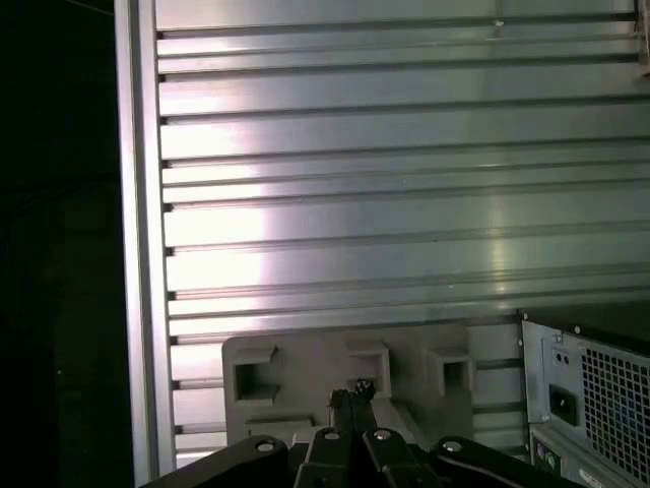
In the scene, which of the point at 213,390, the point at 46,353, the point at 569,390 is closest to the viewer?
the point at 569,390

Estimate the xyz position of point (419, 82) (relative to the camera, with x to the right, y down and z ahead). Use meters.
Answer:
(0.092, -0.161, 0.389)

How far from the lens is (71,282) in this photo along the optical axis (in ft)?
3.962

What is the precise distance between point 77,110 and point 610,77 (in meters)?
1.346

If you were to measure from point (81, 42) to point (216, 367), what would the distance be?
1.294m

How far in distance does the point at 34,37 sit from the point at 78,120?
0.291 meters

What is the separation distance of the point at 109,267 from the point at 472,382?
45.96 inches

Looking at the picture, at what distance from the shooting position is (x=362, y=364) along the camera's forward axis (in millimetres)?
371

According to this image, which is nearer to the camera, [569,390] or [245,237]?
[569,390]

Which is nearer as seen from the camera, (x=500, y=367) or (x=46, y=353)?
(x=500, y=367)

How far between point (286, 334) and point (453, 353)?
15.0 cm

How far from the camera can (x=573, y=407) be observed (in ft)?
0.912

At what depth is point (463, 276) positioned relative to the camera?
1.255 ft

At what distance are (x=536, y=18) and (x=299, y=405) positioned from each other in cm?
43.8

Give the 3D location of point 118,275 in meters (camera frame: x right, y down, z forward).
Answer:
(-0.627, 0.081, 1.211)

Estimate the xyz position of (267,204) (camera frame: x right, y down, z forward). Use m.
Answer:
(-0.054, -0.041, 0.380)

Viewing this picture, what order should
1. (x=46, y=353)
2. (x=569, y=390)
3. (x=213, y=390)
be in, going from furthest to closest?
(x=46, y=353)
(x=213, y=390)
(x=569, y=390)

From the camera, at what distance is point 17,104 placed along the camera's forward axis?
120.9cm

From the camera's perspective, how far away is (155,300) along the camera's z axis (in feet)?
1.236

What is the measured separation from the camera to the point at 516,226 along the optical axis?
1.259 feet

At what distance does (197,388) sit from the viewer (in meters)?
0.374

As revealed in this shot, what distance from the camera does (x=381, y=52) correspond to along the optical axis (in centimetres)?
38.9
